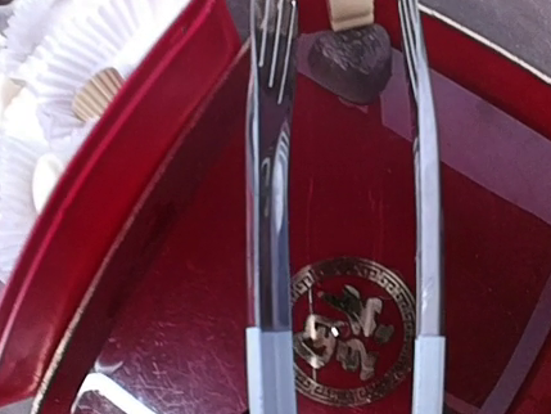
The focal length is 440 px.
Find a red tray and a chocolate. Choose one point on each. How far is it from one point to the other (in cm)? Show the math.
Red tray: at (546, 188), depth ~ 16.5 cm
Chocolate: at (349, 62), depth ~ 15.6 cm
Offset across the image ~ 9.3 cm
Depth offset = 16.5 - 15.6 = 0.9 cm
Distance = sqrt(offset across the image**2 + depth offset**2) = sqrt(9.3**2 + 0.9**2) = 9.3 cm
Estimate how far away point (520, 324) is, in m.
0.15
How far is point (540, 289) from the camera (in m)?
0.16
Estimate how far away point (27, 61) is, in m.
0.15
